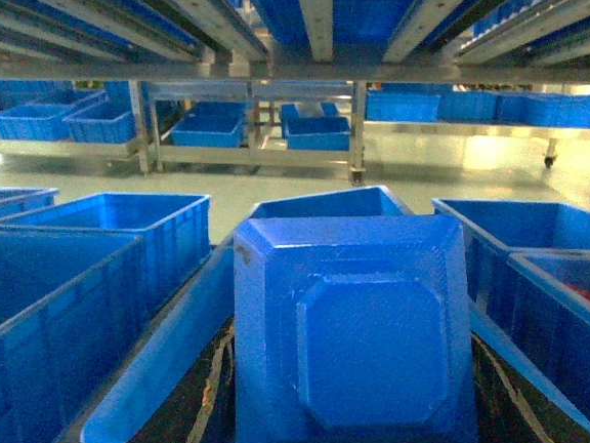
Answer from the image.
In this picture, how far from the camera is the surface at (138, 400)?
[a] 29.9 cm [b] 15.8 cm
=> a
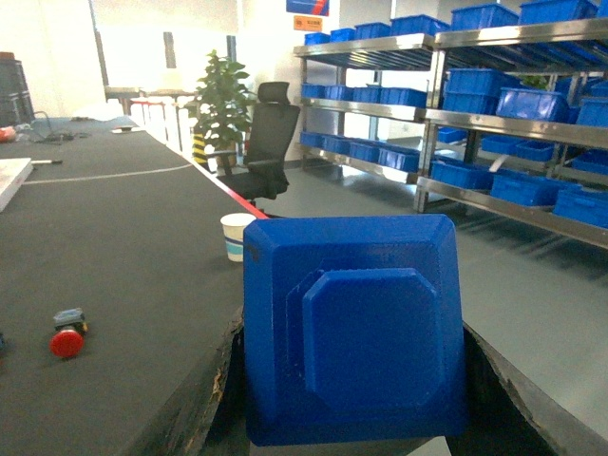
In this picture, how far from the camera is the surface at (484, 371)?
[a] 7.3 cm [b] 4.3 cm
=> a
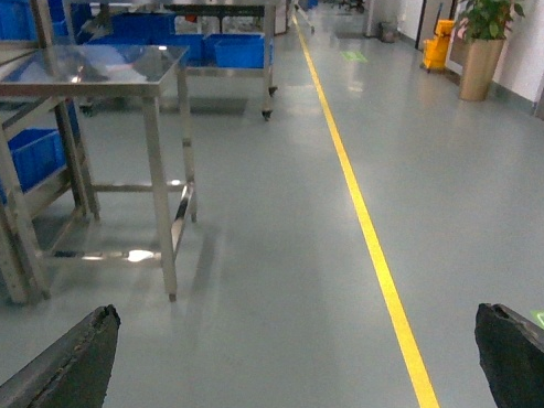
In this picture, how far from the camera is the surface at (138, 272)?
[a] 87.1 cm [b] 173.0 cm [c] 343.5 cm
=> b
